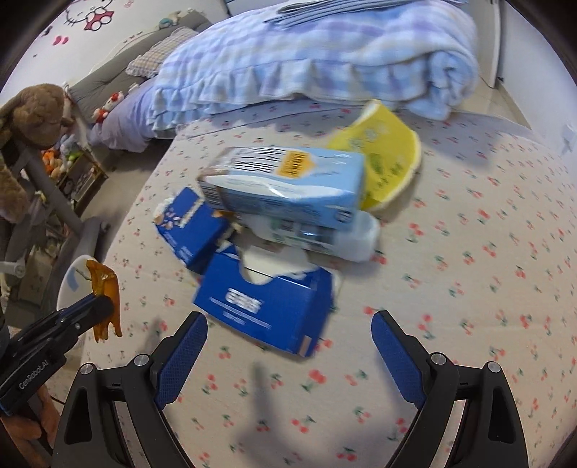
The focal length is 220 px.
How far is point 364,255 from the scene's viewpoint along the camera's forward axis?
0.498 ft

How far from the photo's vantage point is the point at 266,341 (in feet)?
0.47

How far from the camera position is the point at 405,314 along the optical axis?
14.3 centimetres

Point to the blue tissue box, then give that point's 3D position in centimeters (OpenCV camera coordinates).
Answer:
[267,306], at (-1.6, 3.7, 15.1)

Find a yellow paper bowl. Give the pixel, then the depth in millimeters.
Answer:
(379, 158), 159 millimeters

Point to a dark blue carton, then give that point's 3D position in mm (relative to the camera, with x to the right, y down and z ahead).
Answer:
(190, 230), at (-94, -22, 195)

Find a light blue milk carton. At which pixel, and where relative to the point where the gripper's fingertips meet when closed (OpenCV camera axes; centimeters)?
(288, 179), offset (-0.2, -8.4, 1.0)

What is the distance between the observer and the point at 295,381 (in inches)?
5.59

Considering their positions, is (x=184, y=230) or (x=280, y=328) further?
(x=184, y=230)

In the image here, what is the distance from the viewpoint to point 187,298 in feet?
0.63

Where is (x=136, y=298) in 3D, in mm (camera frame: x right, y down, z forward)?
(-178, 52, 210)

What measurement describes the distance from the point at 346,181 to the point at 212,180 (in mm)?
93

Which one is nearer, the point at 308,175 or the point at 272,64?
the point at 308,175

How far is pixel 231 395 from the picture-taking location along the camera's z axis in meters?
0.15

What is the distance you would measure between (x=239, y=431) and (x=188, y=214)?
0.670ft

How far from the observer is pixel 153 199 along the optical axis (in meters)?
0.28

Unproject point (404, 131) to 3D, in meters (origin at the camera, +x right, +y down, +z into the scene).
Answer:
(0.114, -0.123, 0.177)

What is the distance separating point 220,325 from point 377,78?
0.31 m

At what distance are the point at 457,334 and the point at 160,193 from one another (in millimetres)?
386

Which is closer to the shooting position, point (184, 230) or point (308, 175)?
point (308, 175)

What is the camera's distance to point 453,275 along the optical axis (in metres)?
0.14

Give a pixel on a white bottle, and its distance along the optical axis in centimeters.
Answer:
(324,241), 15.3 centimeters
